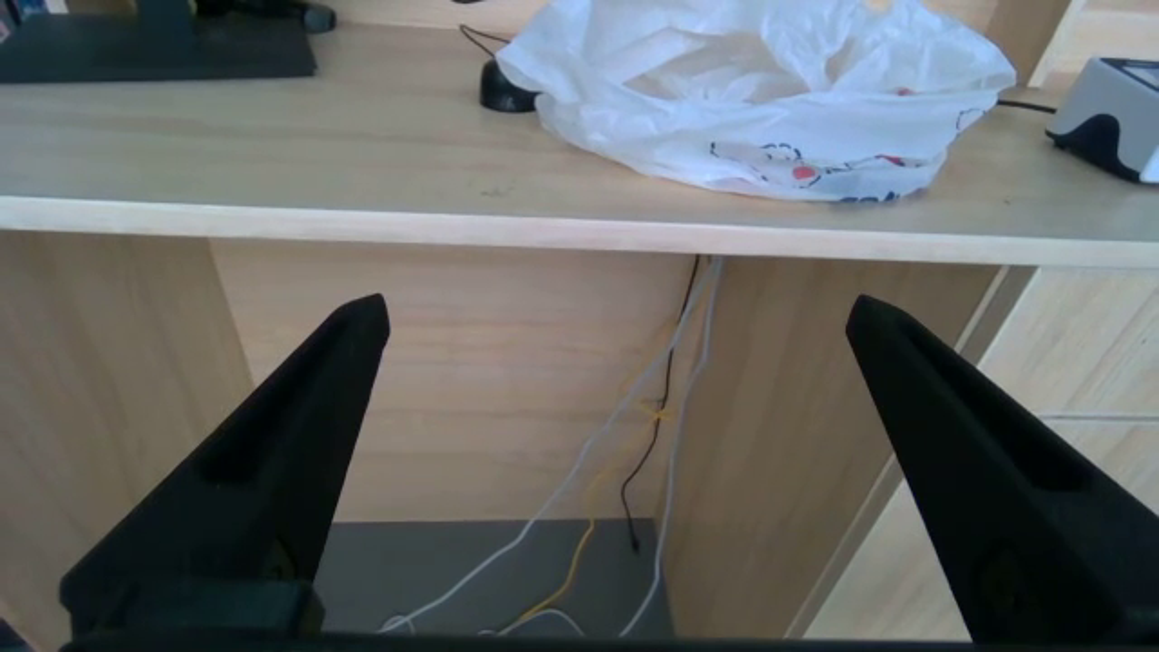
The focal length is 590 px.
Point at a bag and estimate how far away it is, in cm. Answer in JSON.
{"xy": [727, 133], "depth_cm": 35.2}
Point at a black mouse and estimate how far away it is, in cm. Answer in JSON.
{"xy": [504, 98], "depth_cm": 46.0}
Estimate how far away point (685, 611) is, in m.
1.016
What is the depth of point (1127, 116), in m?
0.443
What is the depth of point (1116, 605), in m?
0.063
